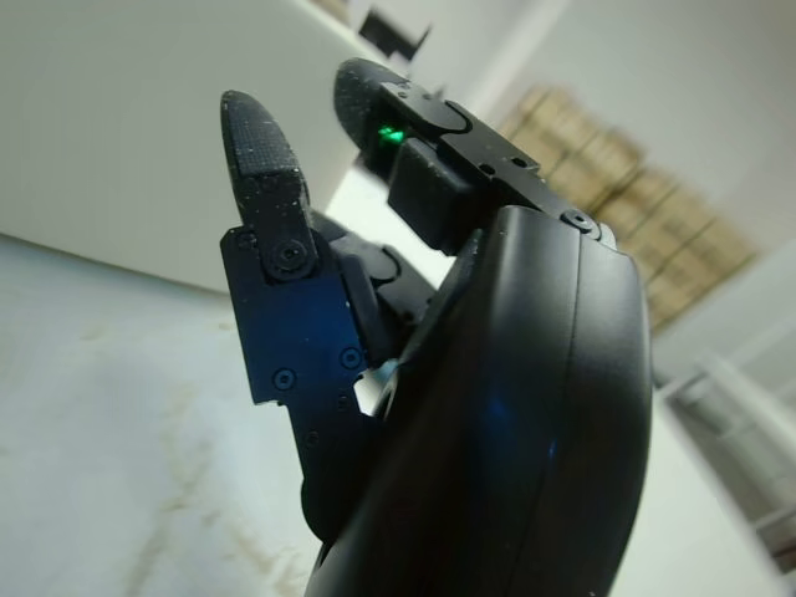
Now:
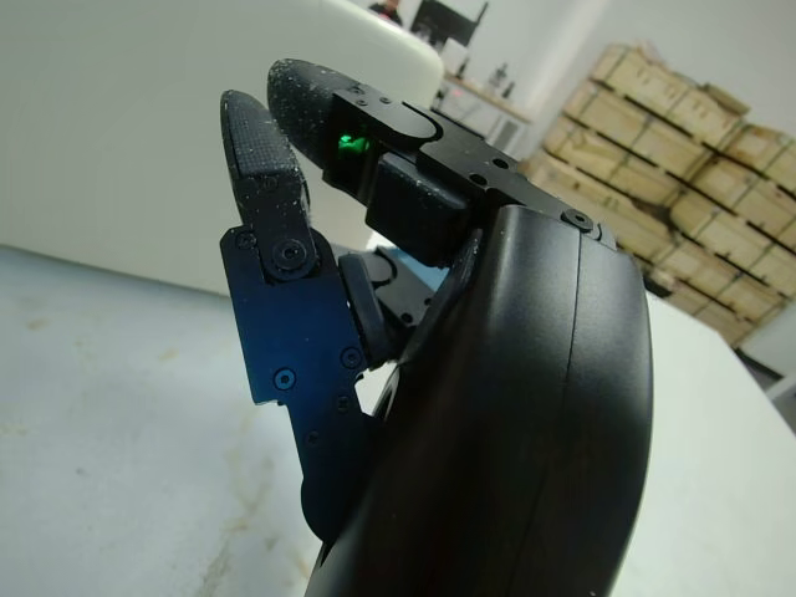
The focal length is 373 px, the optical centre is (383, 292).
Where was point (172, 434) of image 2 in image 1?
[102, 413]
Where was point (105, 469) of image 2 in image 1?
[27, 446]
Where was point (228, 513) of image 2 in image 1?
[163, 492]
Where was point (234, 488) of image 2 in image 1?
[170, 467]
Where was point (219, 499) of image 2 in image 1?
[154, 478]
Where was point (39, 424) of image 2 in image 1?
out of view
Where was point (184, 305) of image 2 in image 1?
[116, 283]
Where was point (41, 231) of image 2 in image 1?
out of view
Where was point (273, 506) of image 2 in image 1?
[211, 485]
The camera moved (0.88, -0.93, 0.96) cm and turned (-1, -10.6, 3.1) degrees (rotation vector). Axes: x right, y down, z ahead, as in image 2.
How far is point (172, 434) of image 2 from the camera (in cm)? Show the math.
In image 1: (102, 413)
Lens distortion: small
Without the rotation = (102, 413) rotated by (1, 10.6, -3.1) degrees = (205, 405)
Parallax in x = 205 − 172 = 33 px
Pixels from centre = 205 − 383 = -178 px
Depth = (focal length × move right − pixels from centre × move ahead) / parallax = (373 × 0.88 − (-178) × 0.96) / 33 = (328.24 − (-170.88)) / 33 = 499.12 / 33 = 15.1 cm
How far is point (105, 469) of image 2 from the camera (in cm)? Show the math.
In image 1: (27, 446)
Lens distortion: too large to triangulate
Depth by eye ≈ 14.0 cm
